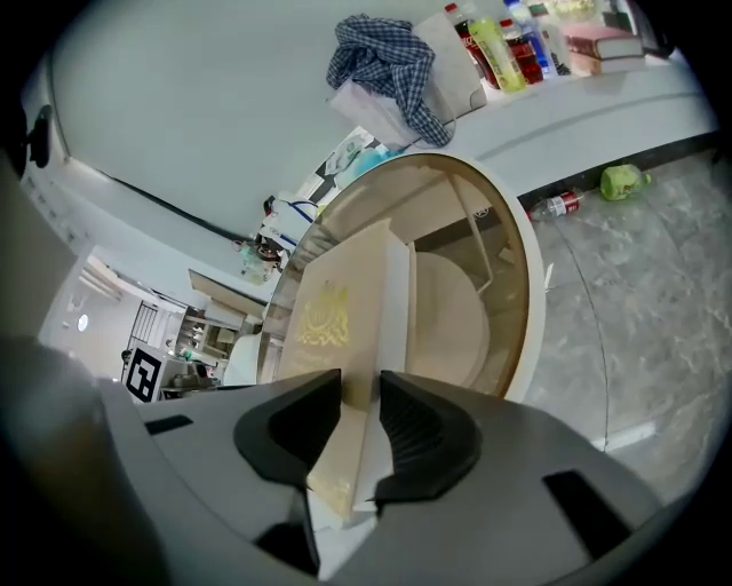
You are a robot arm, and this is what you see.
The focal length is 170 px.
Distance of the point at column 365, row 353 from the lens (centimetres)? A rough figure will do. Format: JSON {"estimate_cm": 11}
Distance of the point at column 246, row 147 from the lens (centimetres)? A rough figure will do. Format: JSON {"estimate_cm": 51}
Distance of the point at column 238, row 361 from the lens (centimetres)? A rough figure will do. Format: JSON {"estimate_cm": 68}
